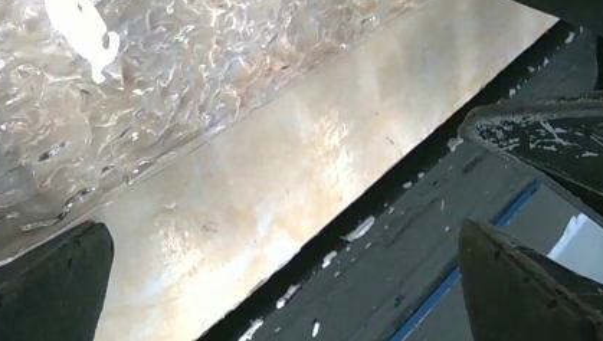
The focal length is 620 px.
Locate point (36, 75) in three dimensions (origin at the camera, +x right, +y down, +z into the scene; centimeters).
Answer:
(-5.7, -2.0, 13.0)

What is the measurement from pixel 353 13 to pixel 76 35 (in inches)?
3.56

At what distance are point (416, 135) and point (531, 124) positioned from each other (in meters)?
0.061

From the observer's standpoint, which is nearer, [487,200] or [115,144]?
[115,144]

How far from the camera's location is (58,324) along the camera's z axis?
0.386 feet

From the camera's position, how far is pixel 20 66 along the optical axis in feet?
0.416

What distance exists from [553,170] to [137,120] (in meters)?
0.125

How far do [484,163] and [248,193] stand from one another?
0.135m

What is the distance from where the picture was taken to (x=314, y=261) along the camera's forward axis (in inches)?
8.53

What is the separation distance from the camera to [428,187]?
252 millimetres

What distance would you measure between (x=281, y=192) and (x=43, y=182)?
0.076m

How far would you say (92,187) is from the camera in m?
0.147

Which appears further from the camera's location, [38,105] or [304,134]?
[304,134]

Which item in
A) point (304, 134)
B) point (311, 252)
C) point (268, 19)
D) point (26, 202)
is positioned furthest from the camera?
point (311, 252)

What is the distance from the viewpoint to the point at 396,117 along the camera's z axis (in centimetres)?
22.5

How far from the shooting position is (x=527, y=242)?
1.066ft

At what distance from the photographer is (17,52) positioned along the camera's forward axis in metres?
0.126

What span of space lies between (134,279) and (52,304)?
4.9 centimetres

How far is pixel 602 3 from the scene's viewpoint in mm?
234

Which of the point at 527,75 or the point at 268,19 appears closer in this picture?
the point at 268,19

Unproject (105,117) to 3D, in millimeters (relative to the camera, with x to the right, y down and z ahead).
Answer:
(-46, -13, 144)

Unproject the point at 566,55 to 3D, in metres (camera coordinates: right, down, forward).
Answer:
(0.129, -0.056, 0.306)

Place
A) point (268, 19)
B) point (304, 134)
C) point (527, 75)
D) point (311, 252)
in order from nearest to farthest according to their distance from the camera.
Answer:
1. point (268, 19)
2. point (304, 134)
3. point (311, 252)
4. point (527, 75)
